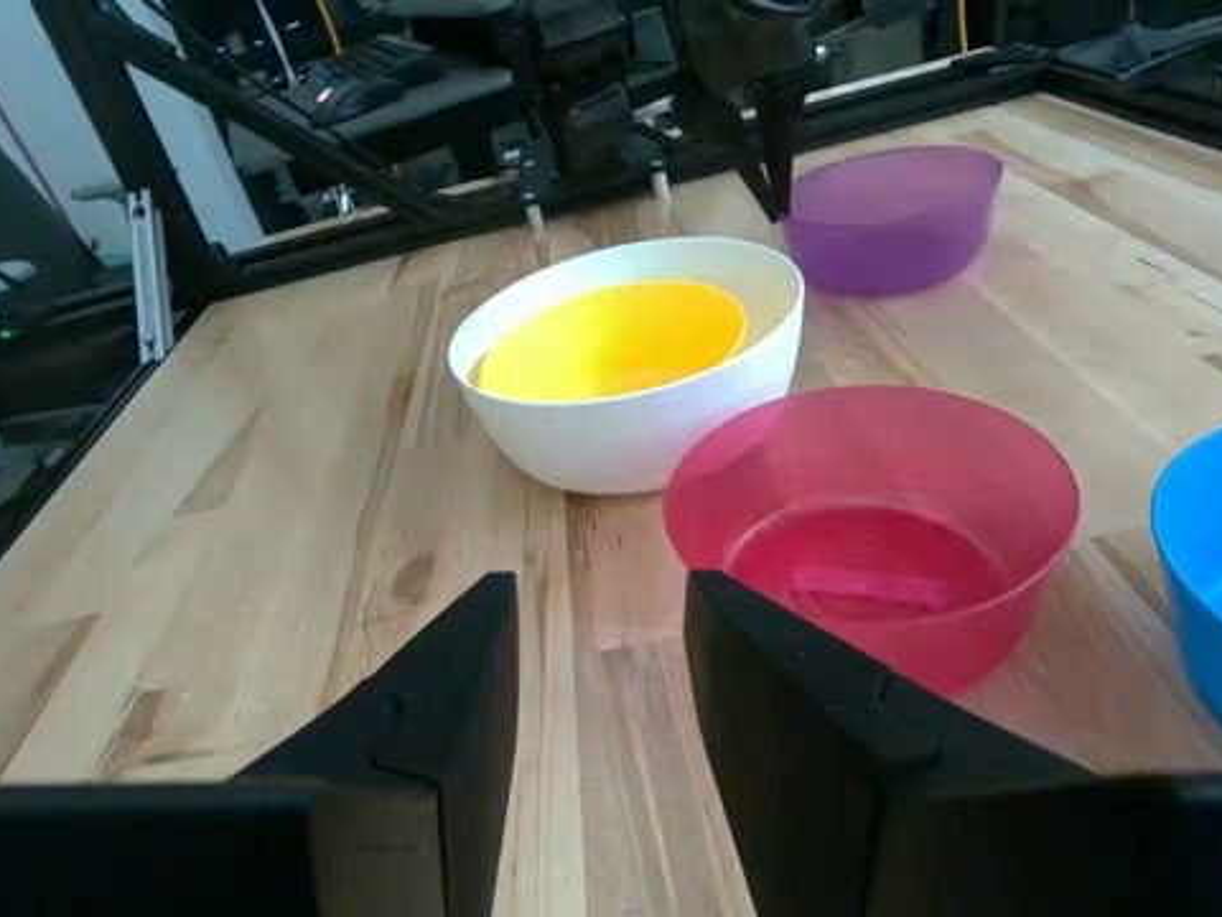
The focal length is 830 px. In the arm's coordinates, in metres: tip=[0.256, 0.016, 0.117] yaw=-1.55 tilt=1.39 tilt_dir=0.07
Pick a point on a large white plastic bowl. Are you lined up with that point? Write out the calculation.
Large white plastic bowl: at (602, 416)
Spot straight below the gripper: below the image
Gap right in the image ≈ -0.006 m
Gap up in the image ≈ 0.191 m
Image right, in the arm's axes = (cos(yaw), sin(yaw)) = (cos(-1.55), sin(-1.55)) = (0.021, -1.000)
Image up, in the arm's axes = (-sin(yaw), cos(yaw)) = (1.000, 0.021)
Move = gap right × image right + gap up × image up = -0.006 × (0.021, -1.000) + 0.191 × (1.000, 0.021) = (0.191, 0.010) m
Goal = tip + move = (0.256, 0.016) + (0.191, 0.010) = (0.447, 0.026) m
Distance to move = √(0.191² + 0.010²) = 0.191 m
Lined up (within 0.02 m)? 0.191 ≥ 0.02, so no
